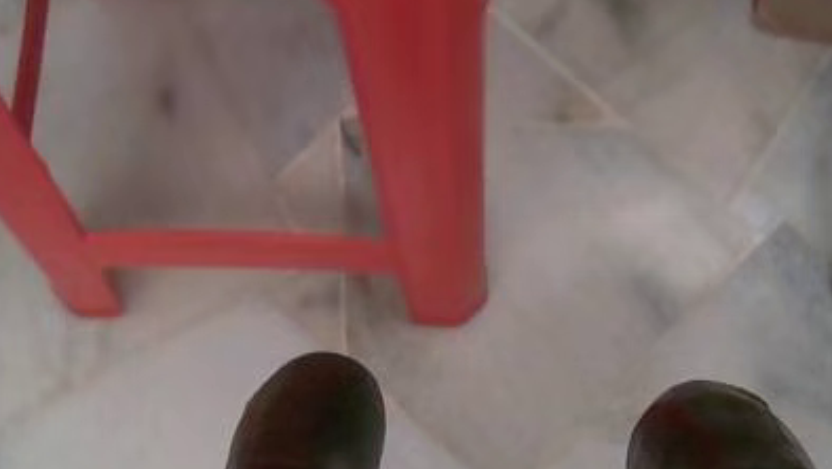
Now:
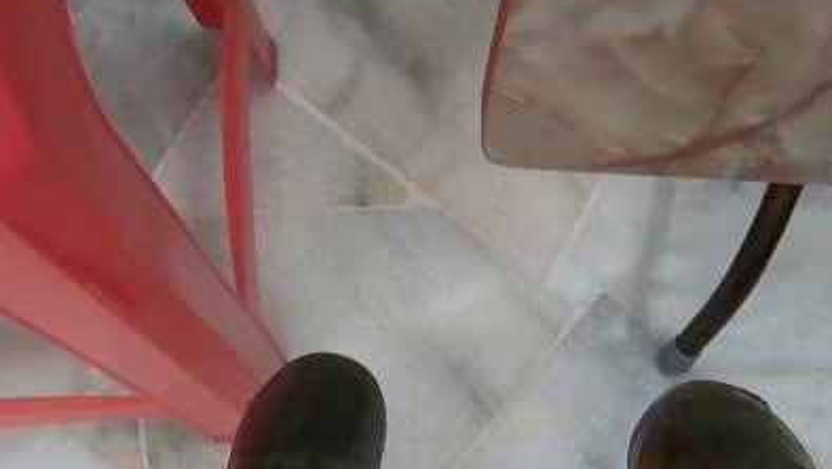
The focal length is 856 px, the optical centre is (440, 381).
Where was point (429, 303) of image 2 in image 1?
[617, 216]
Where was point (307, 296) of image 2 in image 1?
[502, 200]
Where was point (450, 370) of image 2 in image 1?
[633, 280]
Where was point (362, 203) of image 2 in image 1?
[560, 120]
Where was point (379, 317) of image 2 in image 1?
[568, 226]
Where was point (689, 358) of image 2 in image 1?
out of view
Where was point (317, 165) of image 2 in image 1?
[519, 83]
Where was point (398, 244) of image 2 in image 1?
[590, 160]
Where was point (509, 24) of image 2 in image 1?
out of view
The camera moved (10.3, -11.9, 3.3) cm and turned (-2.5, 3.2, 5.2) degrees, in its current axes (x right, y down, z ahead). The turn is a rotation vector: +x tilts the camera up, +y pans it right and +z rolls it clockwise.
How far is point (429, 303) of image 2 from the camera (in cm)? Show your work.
Match in image 1: (617, 216)
Lens distortion: small
Corrected for the turn = (617, 216) rotated by (2.5, -3.2, -5.2) degrees = (552, 165)
Disparity in y = 165 - 303 = -138 px
Pixels from centre = 165 - 381 = -216 px
Depth = (focal length × move down - pixels from centre × move ahead) / disparity = (856 × (-11.9) - (-216) × 3.3) / (-138) = (-10186.4 - (-712.8)) / (-138) = -9473.6 / (-138) = 68.6 cm
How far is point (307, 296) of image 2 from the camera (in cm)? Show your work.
Match in image 1: (502, 200)
Lens distortion: small
Corrected for the turn = (502, 200) rotated by (2.5, -3.2, -5.2) degrees = (436, 158)
Disparity in y = 158 - 296 = -138 px
Pixels from centre = 158 - 381 = -223 px
Depth = (focal length × move down - pixels from centre × move ahead) / disparity = (856 × (-11.9) - (-223) × 3.3) / (-138) = (-10186.4 - (-735.9)) / (-138) = -9450.5 / (-138) = 68.5 cm
